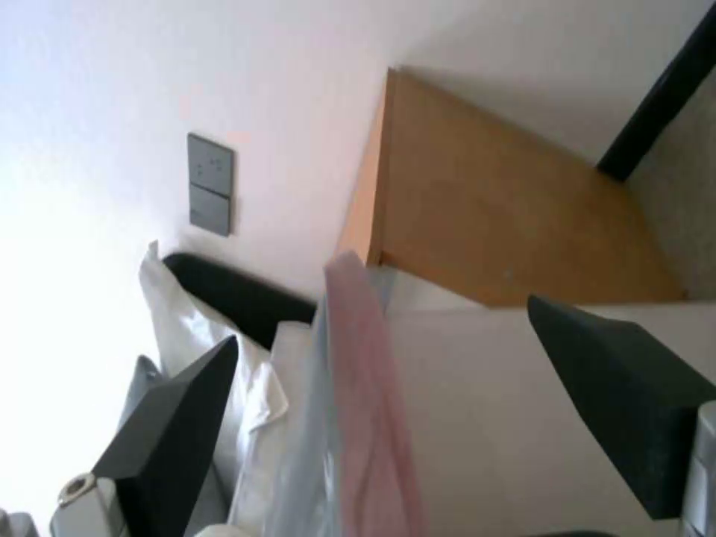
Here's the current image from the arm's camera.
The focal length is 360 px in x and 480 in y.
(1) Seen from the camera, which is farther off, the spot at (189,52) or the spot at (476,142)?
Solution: spot at (189,52)
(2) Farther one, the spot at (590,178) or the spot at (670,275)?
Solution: spot at (590,178)
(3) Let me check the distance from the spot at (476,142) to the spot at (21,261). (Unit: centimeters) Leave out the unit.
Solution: 116.0
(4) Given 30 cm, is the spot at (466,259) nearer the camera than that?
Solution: No.
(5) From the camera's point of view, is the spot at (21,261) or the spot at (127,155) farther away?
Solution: spot at (21,261)
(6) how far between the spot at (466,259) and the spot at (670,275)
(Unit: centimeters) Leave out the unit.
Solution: 34.3
